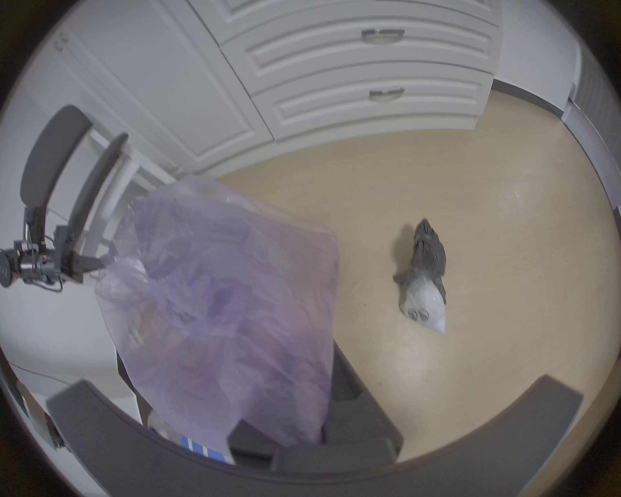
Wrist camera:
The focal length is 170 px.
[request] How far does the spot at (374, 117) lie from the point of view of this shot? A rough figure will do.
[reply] 46 centimetres.
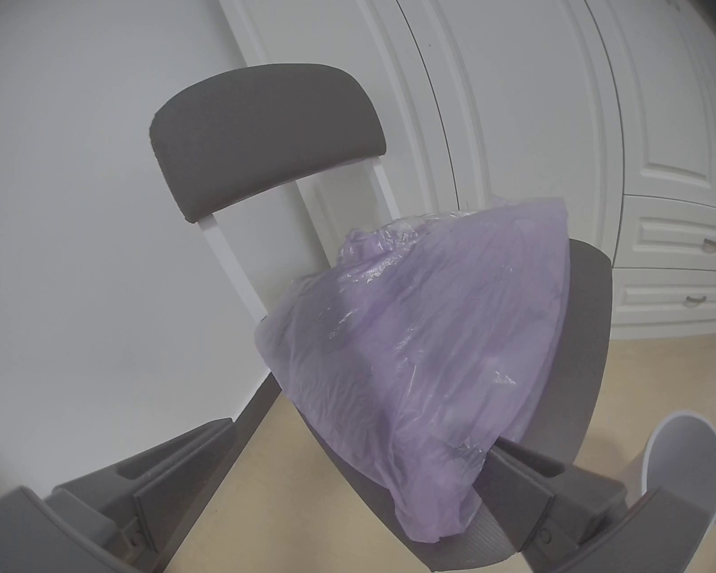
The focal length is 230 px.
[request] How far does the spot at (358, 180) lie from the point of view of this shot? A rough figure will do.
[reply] 54 centimetres.
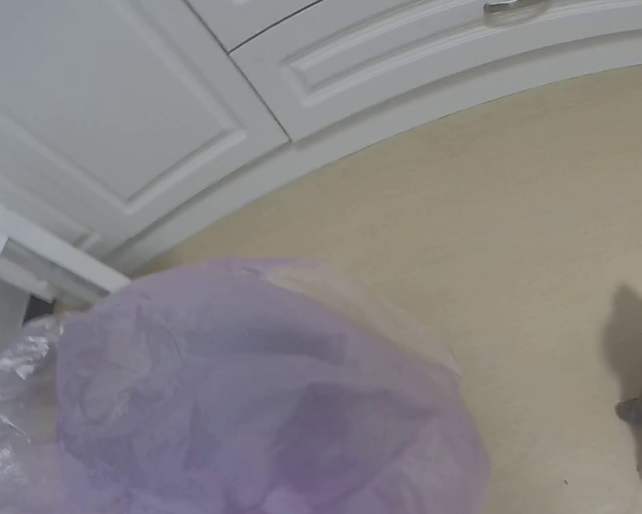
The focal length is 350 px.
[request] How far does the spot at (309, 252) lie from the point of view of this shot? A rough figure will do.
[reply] 58 centimetres.
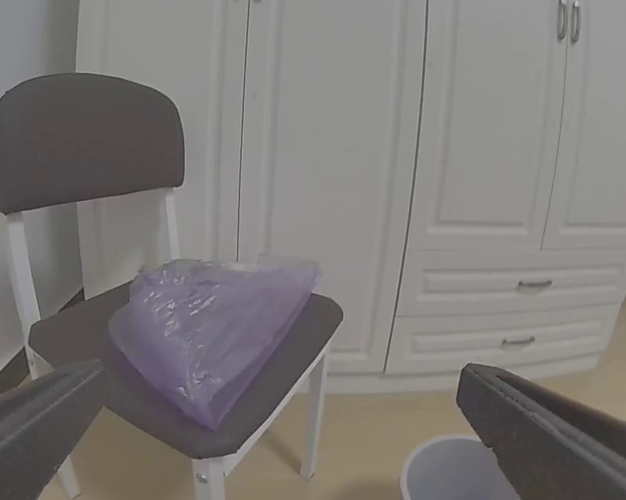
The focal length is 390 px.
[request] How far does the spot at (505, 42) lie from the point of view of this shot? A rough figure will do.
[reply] 79 centimetres.
